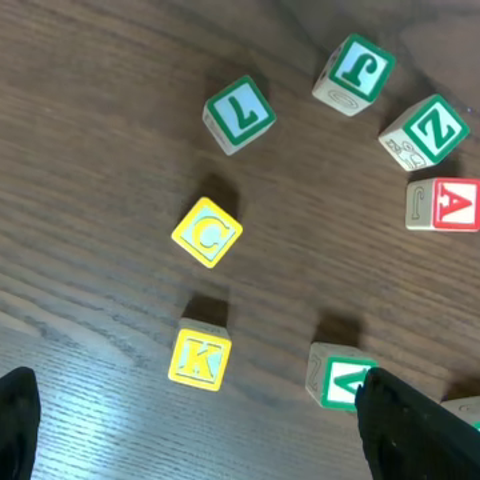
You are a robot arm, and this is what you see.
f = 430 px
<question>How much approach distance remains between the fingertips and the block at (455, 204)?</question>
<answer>0.161 meters.</answer>
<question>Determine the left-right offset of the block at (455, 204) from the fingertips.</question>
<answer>Right: 0.149 meters.</answer>
